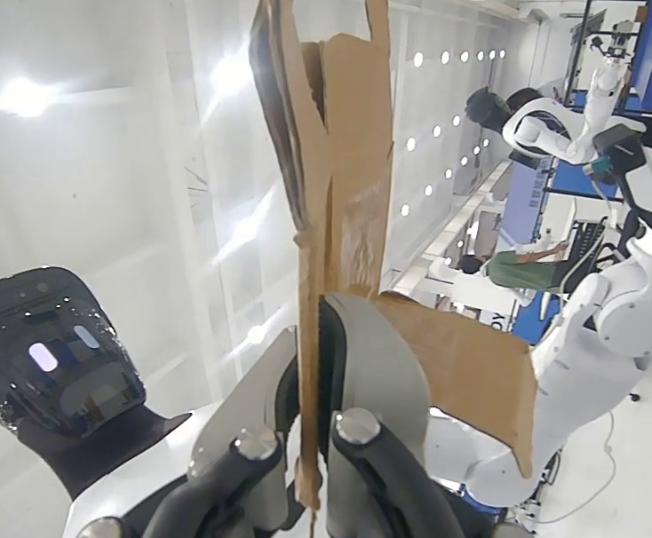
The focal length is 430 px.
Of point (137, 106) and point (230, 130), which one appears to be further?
point (230, 130)

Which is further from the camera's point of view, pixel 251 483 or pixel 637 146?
pixel 637 146

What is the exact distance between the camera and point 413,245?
7619mm

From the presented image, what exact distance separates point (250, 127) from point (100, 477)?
520.6cm

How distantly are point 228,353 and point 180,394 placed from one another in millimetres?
865

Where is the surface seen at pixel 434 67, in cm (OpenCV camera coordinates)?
(173.6, -313.7, 723.2)

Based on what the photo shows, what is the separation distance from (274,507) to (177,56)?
4.894m

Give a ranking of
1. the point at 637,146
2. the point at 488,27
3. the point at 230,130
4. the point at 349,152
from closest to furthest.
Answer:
the point at 349,152
the point at 637,146
the point at 230,130
the point at 488,27

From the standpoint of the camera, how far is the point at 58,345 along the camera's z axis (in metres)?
0.441

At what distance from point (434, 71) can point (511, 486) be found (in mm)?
7626

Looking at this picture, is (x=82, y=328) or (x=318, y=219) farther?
(x=82, y=328)

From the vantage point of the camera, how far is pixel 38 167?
3330 millimetres

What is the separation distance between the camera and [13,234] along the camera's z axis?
3.254 meters

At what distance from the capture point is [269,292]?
19.857 feet

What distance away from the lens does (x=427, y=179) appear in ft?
25.129

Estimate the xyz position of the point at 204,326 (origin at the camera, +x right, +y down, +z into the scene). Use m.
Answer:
(-1.410, 0.671, 5.061)

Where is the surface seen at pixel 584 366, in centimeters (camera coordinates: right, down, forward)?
(31.0, 11.5, 51.6)

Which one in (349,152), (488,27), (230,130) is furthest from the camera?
(488,27)

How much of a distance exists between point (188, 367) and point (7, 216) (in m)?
2.620

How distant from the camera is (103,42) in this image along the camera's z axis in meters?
3.565

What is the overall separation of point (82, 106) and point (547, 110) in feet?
11.175

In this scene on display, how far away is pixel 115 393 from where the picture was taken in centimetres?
45.4

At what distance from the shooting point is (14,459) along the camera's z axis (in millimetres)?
3432
